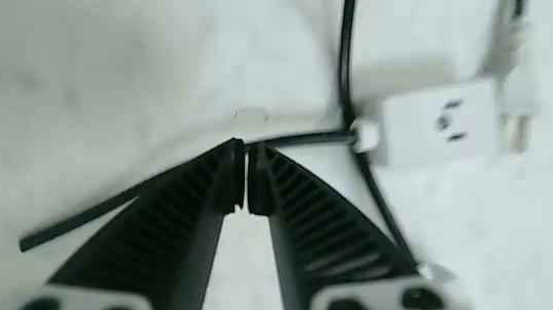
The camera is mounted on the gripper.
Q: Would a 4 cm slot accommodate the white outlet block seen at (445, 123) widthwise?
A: Yes
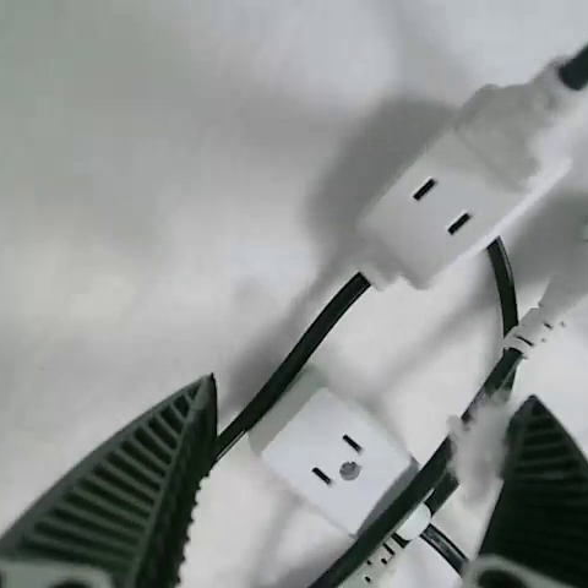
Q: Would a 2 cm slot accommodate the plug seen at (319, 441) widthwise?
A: No
